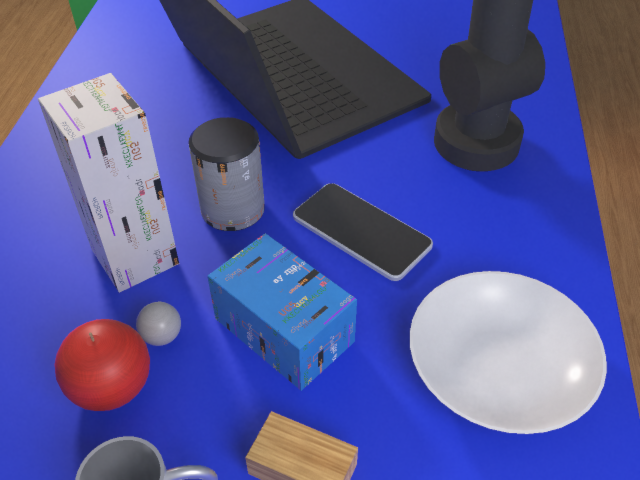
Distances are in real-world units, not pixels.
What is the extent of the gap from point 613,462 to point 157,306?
0.44 m

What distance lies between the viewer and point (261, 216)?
819 millimetres

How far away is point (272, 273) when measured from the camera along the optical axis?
676mm

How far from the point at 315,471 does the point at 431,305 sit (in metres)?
0.21

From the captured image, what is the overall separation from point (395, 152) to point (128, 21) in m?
0.51

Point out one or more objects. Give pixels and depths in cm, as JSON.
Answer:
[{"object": "ball", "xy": [158, 323], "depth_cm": 67.5}, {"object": "laptop", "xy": [302, 70], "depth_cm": 100.2}]

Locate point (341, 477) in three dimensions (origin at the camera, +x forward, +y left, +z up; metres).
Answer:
(0.577, -0.017, -0.192)

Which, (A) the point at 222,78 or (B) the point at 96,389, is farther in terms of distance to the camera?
(A) the point at 222,78

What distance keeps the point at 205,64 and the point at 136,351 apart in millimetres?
521

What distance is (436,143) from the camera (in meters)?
0.90

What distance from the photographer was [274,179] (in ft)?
2.85

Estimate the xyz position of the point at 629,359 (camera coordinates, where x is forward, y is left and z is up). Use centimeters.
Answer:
(172.6, -74.9, -28.9)

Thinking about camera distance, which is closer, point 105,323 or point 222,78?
point 105,323

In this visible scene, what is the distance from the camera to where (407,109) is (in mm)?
950

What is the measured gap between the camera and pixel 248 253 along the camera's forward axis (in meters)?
0.69

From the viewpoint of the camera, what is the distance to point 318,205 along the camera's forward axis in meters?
0.82

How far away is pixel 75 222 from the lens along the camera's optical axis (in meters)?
0.82

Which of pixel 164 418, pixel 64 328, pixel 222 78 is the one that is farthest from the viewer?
pixel 222 78
